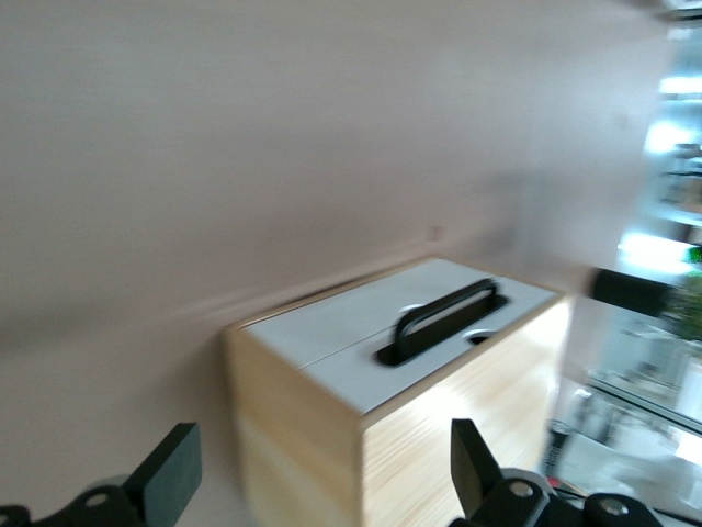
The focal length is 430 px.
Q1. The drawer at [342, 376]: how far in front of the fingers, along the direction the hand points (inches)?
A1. 7.3

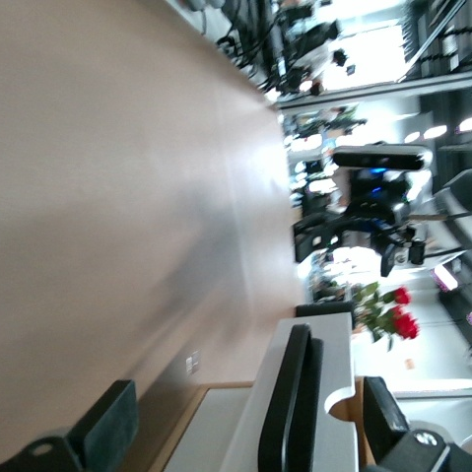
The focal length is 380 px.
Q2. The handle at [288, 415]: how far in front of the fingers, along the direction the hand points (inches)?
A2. 2.7

